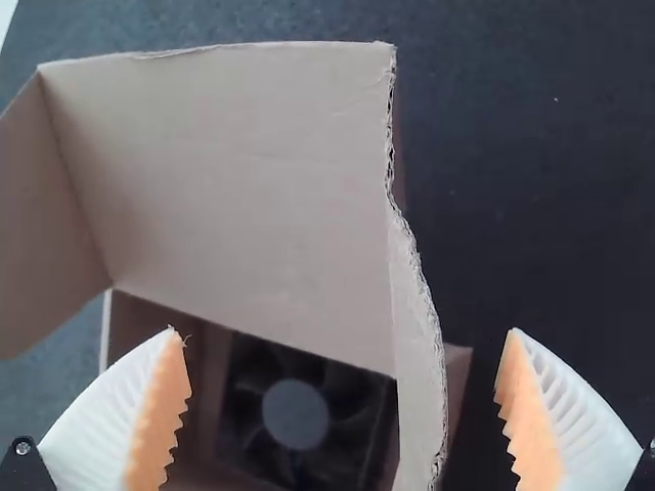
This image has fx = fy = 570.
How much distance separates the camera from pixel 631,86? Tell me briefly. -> It's roughly 254 millimeters from the lens.
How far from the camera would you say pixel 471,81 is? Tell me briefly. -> Depth: 294 millimeters.
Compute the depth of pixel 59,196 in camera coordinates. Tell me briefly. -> It's 227 millimeters away.
